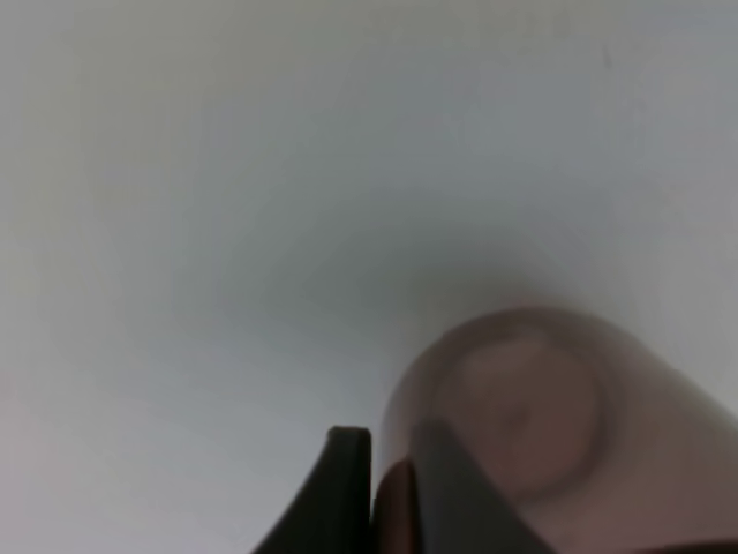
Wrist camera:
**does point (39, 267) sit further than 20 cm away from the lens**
Nope

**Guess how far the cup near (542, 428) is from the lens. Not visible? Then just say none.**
Approx. 15.9 cm

